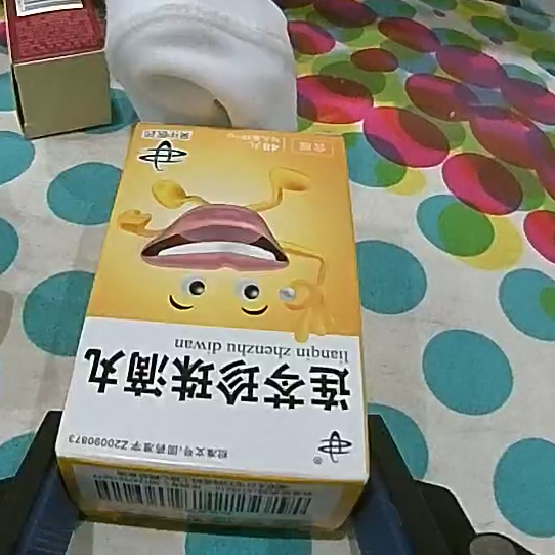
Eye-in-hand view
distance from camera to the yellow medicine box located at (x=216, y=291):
11.6 cm
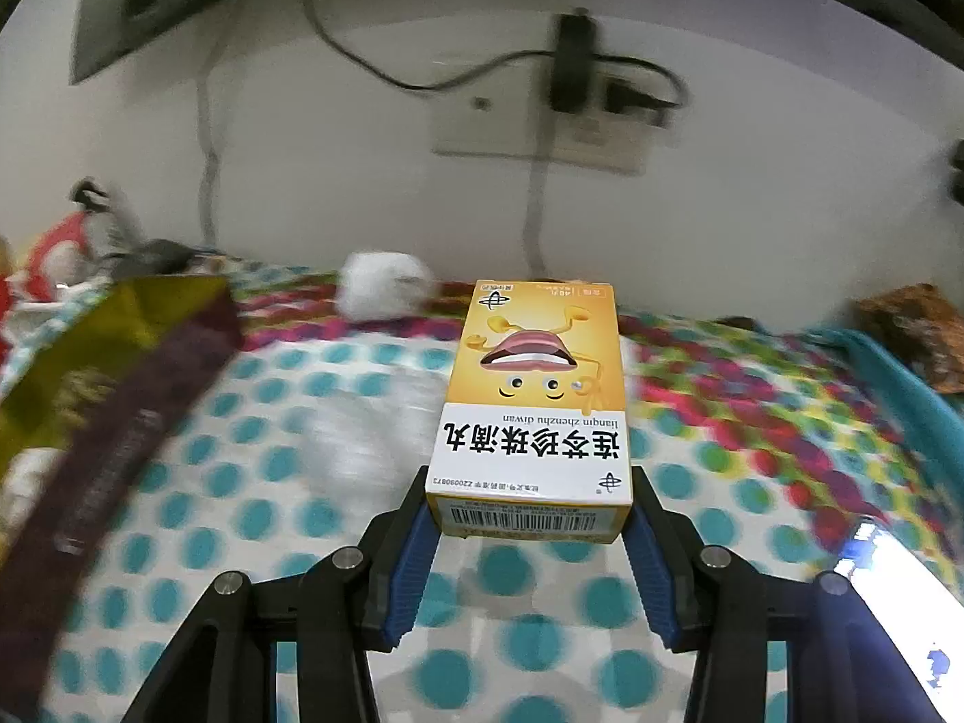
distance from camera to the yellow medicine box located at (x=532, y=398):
11.3 cm
